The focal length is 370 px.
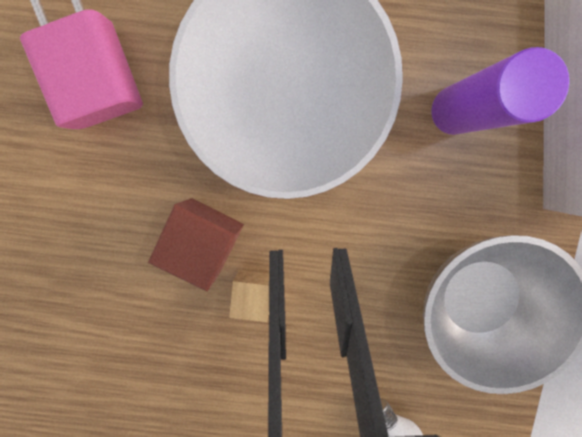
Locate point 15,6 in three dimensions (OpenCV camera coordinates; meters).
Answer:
(-0.142, -0.110, 0.189)

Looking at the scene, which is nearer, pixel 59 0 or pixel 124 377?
pixel 59 0

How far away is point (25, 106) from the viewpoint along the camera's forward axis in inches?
7.76

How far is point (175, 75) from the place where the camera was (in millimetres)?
169

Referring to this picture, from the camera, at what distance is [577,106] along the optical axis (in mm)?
171

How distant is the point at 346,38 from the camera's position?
181 mm

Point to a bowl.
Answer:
(285, 90)

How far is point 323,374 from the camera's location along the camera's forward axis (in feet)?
0.719

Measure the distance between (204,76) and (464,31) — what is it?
0.135m

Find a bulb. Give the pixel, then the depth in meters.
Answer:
(398,422), 0.205 meters

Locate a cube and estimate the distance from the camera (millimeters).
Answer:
(250, 296), 191 millimeters

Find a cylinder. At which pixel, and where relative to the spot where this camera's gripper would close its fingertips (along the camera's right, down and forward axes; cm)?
[504,94], offset (7.0, -6.3, -1.1)

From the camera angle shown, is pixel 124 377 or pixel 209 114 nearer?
pixel 209 114

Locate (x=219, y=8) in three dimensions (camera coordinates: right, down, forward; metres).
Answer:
(-0.034, -0.099, 0.172)

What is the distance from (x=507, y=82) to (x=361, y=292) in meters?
0.127

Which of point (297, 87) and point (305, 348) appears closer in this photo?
point (297, 87)

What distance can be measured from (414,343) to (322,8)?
7.41 inches

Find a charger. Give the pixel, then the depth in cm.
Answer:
[80, 67], 17.2 cm

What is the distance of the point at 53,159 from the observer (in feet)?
0.661

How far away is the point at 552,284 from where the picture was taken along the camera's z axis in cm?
19.3

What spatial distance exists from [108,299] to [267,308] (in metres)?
0.097

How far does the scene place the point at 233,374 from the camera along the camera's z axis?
22.0 centimetres
